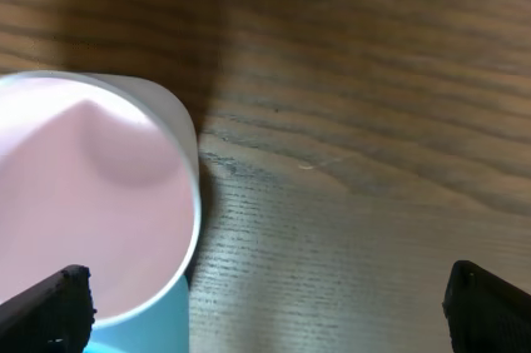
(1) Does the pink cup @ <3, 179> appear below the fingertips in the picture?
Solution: no
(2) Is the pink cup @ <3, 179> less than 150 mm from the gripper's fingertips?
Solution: yes
